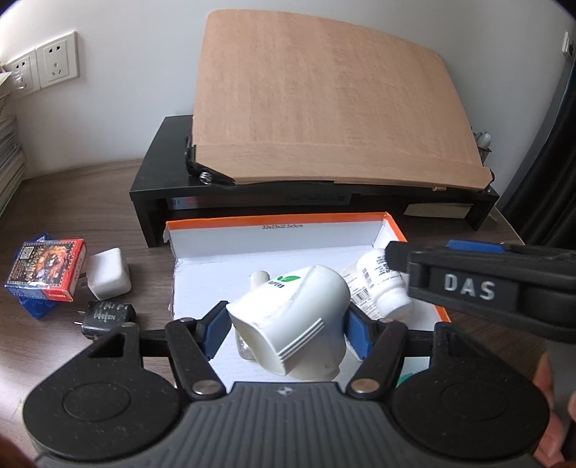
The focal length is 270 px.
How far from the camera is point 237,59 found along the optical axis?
0.805 feet

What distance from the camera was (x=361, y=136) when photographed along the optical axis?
0.26 meters

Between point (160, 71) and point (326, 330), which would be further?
point (160, 71)

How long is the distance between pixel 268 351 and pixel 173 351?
0.139ft

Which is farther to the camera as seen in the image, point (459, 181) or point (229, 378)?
point (459, 181)

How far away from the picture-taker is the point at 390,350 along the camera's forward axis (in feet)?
0.25

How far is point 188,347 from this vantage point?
79 mm

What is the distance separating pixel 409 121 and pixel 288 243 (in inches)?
8.35

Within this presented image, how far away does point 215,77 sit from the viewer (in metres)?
0.24

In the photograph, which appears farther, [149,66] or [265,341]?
[149,66]

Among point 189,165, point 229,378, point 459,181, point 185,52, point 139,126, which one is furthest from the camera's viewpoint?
point 139,126

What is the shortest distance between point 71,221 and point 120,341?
0.31m

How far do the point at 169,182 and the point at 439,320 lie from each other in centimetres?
27.0

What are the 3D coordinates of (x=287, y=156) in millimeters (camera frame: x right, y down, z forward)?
(0, -79, 226)

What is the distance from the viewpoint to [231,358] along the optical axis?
199 millimetres

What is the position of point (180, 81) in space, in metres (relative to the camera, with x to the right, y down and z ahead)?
(-0.158, -0.244, 0.320)

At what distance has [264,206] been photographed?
30.0 centimetres

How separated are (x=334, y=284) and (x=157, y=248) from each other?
8.40 inches

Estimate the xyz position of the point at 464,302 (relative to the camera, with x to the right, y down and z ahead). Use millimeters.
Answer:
(60, 19, 75)

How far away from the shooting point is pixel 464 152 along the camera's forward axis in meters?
0.30

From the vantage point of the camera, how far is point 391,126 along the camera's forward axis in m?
0.27

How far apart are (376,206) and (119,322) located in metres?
0.33

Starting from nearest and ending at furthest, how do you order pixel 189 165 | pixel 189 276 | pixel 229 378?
pixel 229 378 → pixel 189 165 → pixel 189 276
